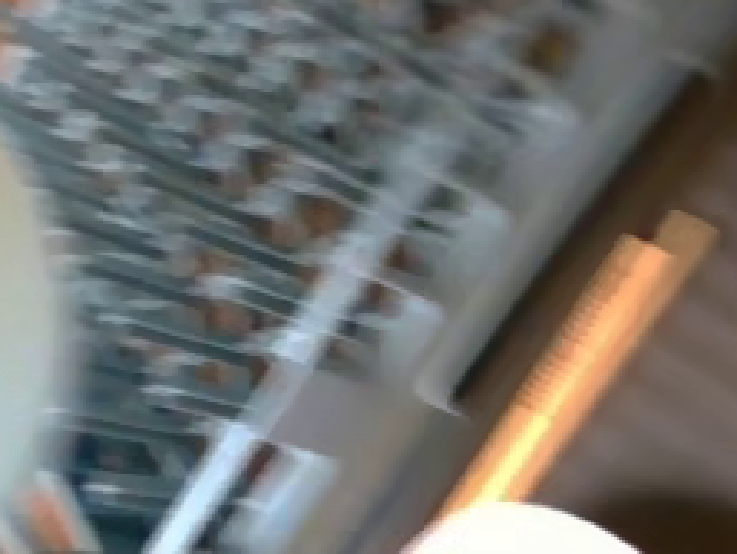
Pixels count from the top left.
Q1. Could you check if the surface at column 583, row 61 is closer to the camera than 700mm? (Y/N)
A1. Y

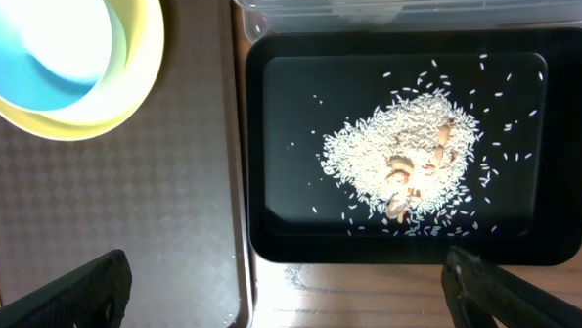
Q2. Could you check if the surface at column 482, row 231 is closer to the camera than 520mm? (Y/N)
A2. Y

